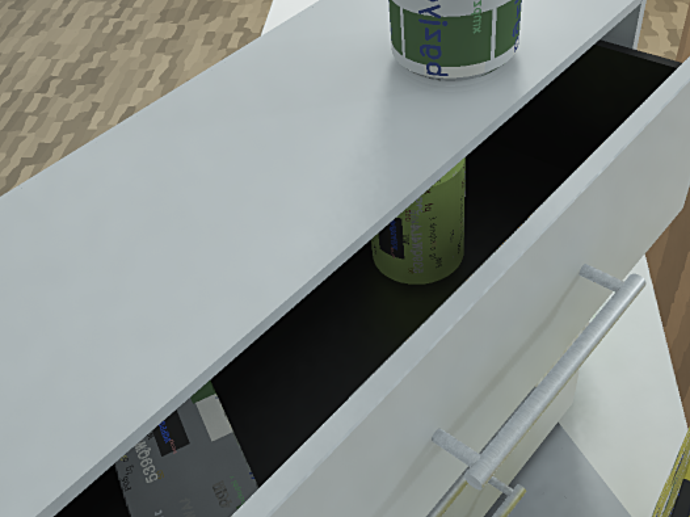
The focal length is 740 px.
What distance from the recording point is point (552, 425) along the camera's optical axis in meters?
0.815

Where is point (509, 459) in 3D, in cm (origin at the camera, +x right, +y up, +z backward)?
(16.5, -20.2, -73.6)

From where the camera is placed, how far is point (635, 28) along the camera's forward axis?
1.738ft

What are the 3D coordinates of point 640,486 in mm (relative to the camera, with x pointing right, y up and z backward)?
(311, -239, -773)

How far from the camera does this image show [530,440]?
76.7 cm

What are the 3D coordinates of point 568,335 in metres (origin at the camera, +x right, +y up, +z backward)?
(0.149, -0.051, -0.493)

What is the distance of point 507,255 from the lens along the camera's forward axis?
1.192 ft

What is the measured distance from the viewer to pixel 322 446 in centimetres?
29.8

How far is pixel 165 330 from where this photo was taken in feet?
1.113

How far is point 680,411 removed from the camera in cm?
83.0

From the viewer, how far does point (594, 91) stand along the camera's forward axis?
22.29 inches

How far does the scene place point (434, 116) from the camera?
43.6cm
